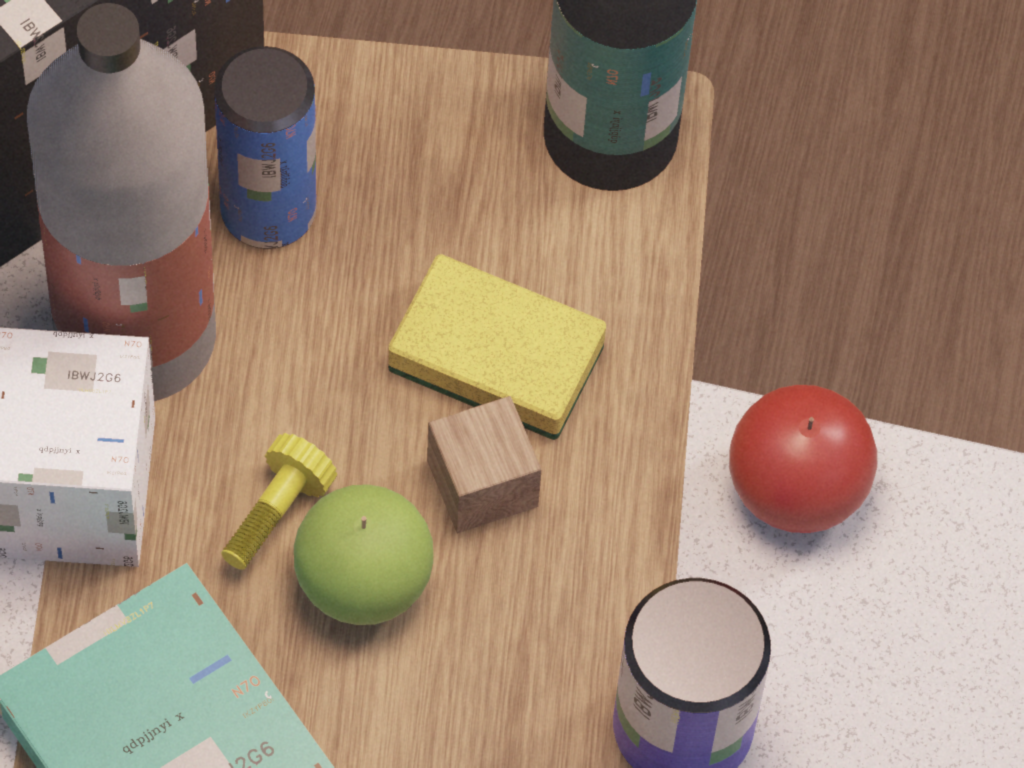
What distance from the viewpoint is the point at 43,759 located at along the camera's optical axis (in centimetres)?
222.9

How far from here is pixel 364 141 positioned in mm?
2431

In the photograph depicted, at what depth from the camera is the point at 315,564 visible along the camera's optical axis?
225.0cm

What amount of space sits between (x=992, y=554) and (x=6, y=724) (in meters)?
0.53

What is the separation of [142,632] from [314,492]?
0.412 ft

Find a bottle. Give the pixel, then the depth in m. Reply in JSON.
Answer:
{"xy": [125, 195], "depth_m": 2.150}

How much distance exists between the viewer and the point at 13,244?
2.38 m

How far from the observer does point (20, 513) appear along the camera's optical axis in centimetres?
225.5

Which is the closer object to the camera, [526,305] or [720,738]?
[720,738]

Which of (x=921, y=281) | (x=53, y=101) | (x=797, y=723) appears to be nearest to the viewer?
(x=53, y=101)

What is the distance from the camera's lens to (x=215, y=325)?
236.4 centimetres

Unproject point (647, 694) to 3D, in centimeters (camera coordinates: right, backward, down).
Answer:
(6.8, -216.9, 15.5)

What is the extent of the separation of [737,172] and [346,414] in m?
0.93

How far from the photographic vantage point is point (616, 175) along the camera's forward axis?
2.41 metres

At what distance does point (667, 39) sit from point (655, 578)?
28.6 cm

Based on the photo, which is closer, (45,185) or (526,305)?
(45,185)

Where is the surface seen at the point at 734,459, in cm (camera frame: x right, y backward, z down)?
(11.8, -229.6, 4.0)

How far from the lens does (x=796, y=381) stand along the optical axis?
314.7 centimetres

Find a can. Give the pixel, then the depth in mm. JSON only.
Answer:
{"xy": [691, 677], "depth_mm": 2168}
